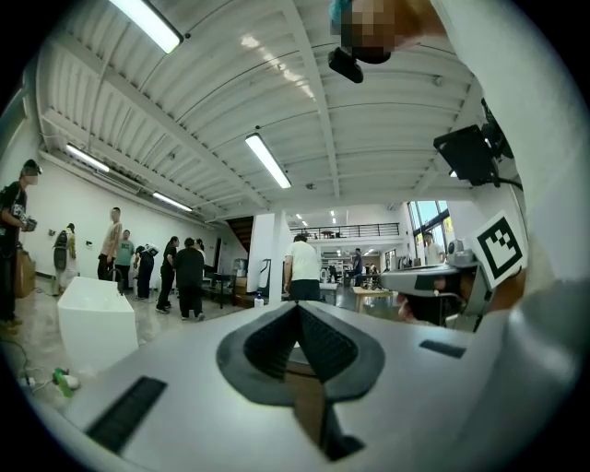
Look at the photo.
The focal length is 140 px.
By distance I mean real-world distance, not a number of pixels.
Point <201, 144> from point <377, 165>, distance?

289.7 cm.

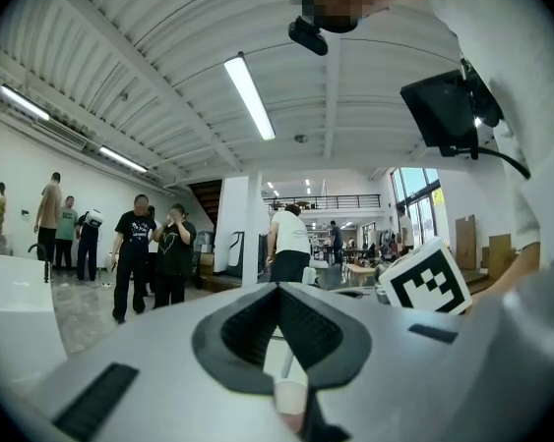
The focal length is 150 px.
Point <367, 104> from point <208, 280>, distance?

379.1 cm.

